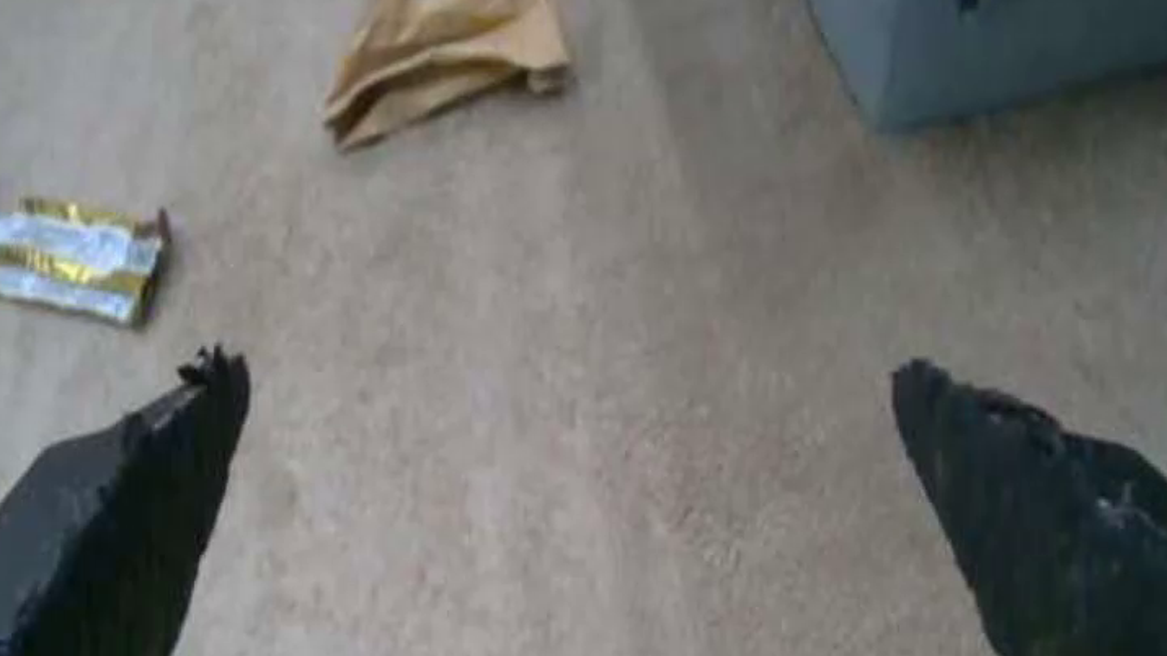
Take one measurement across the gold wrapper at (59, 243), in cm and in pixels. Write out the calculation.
True size ≈ 7.7 cm
Edge pixels: (45, 308), (69, 202)
Size in pixels = √((69 - 45)² + (308 - 202)²) = 109 px
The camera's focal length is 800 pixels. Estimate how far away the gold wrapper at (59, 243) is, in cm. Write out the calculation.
Depth = focal length × true size / size in pixels = 800 × 7.7 / 109 = 56.5 cm
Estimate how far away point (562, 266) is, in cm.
50.3
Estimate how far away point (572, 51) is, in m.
0.609
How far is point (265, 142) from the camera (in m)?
0.627
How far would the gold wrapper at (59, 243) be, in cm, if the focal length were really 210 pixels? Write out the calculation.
Depth = focal length × true size / size in pixels = 210 × 7.7 / 109 = 14.8 cm
